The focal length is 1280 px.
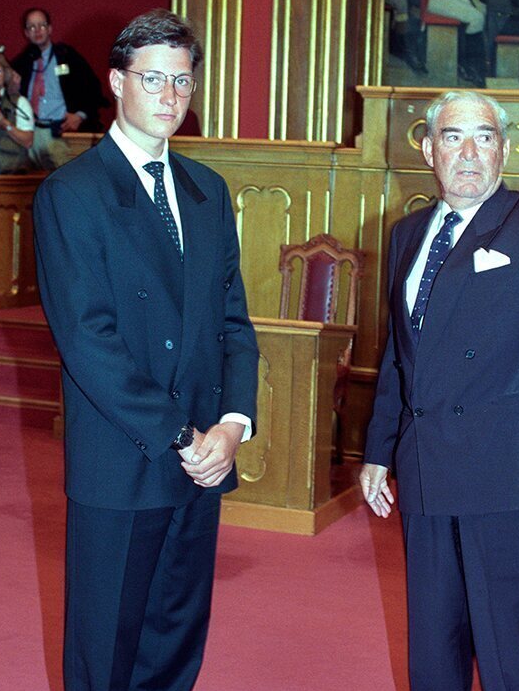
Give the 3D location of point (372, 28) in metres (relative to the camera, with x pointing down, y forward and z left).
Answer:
(-2.16, 8.70, -0.77)

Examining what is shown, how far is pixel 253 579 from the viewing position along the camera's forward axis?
4.44 metres

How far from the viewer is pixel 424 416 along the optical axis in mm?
2485

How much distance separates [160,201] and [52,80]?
5989 millimetres

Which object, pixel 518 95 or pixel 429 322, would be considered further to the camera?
pixel 518 95

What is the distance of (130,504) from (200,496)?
0.21m

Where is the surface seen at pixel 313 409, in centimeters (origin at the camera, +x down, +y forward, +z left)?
(25, 504, -21)

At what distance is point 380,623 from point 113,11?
25.0ft

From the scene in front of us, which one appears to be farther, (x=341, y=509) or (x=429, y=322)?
(x=341, y=509)

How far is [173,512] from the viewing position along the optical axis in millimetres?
2514

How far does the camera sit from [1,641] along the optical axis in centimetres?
382

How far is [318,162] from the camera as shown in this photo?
6.31m

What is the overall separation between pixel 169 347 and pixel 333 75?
6.15m

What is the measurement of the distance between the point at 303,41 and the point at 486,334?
243 inches

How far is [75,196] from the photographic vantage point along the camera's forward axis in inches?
91.2

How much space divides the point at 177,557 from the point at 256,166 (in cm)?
416

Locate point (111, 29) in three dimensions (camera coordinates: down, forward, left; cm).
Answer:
(-259, 1053, 121)

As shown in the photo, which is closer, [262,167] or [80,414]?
[80,414]

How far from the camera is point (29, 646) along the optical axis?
12.4 feet

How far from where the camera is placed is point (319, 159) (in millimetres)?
6298

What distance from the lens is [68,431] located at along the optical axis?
245 centimetres

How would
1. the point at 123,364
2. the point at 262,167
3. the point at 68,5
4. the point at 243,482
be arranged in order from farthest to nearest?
the point at 68,5 → the point at 262,167 → the point at 243,482 → the point at 123,364

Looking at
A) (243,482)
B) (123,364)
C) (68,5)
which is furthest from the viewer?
(68,5)
